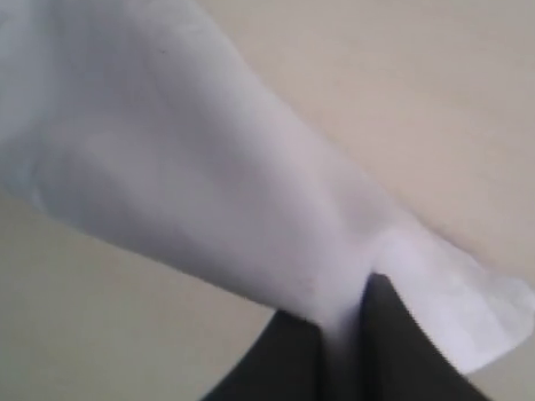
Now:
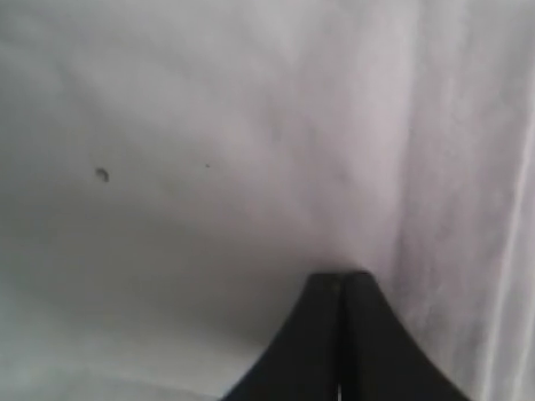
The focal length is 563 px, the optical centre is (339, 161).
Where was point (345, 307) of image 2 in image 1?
on the gripper
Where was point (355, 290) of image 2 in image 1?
on the gripper
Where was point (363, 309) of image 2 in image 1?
on the gripper
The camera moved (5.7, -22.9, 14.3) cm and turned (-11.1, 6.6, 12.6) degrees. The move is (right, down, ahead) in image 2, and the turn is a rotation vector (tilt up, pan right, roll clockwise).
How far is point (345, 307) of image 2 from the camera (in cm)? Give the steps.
In image 1: it moves with the camera, so can't triangulate
Depth ≈ 10.1 cm
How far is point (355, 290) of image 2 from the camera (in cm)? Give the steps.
In image 1: it moves with the camera, so can't triangulate
Depth ≈ 10.7 cm
